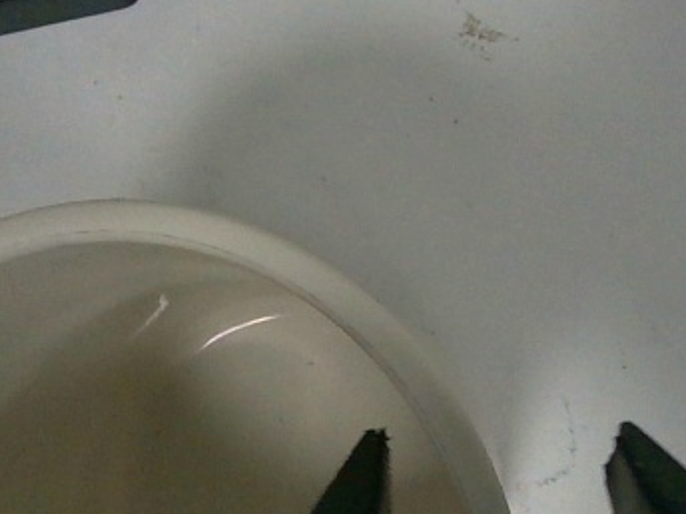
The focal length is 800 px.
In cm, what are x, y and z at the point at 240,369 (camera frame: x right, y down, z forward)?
(-2.2, 2.4, 17.2)

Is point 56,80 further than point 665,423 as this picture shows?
Yes

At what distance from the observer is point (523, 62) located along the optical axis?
6.61 inches

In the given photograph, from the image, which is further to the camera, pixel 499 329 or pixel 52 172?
pixel 52 172

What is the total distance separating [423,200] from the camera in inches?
6.65

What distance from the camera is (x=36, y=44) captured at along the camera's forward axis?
191 mm

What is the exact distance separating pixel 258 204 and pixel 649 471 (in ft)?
0.36

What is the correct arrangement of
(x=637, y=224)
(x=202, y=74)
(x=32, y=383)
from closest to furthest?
1. (x=32, y=383)
2. (x=637, y=224)
3. (x=202, y=74)

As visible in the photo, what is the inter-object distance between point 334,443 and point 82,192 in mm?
80

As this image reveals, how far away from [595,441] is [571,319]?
2.5 centimetres

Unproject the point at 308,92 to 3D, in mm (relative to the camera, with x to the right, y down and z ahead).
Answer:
(-7, -36, 176)

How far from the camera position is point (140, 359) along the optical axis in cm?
16.5

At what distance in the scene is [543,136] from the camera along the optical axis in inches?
6.51

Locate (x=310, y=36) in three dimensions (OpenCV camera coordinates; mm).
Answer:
(-7, -49, 178)

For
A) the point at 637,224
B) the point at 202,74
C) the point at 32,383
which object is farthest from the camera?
the point at 202,74

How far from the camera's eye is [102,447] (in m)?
0.16

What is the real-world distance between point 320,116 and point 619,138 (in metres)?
0.06

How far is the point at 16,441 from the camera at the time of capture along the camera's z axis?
137 millimetres

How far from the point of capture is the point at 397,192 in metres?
0.17

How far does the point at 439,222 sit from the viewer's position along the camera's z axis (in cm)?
16.8

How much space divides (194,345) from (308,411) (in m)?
0.03

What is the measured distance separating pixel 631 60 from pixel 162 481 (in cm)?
13.2

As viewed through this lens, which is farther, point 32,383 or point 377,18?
point 377,18
